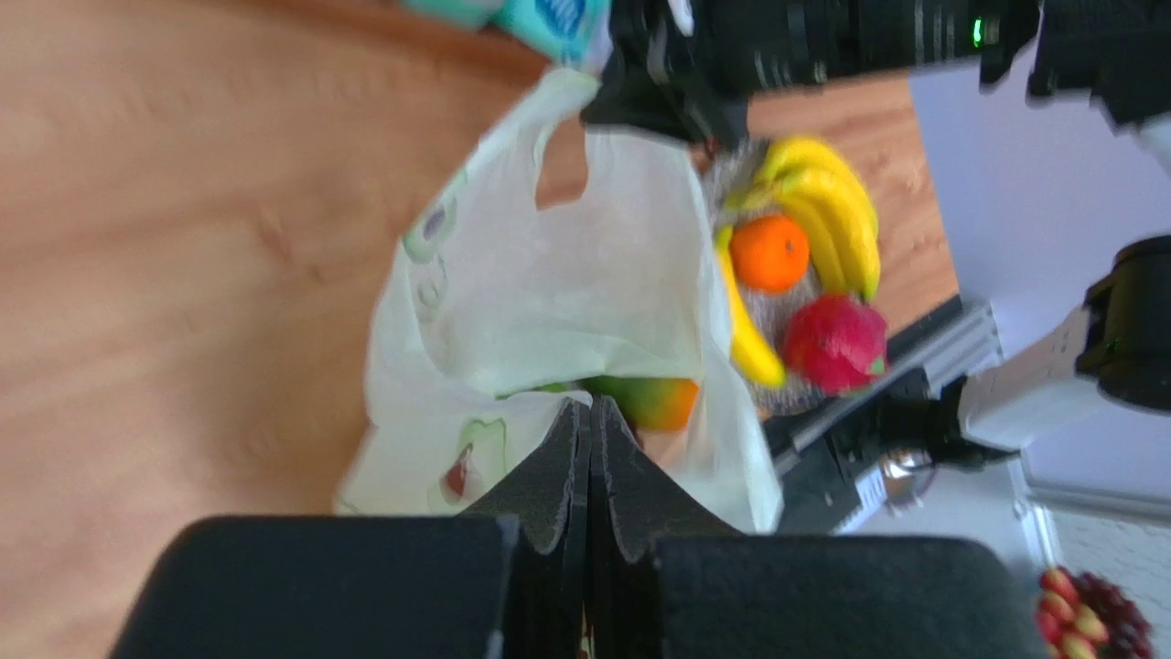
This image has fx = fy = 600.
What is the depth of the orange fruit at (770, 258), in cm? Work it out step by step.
Physical size ≈ 7.0 cm
Edges: (760, 218), (780, 292)
Size in pixels = √((780 - 760)² + (292 - 218)²) = 77 px
Distance = focal length × physical size / size in pixels = 600 × 7.0 / 77 = 54.5 cm
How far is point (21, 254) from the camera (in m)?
0.312
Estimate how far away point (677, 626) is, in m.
0.034
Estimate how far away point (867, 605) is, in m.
0.032
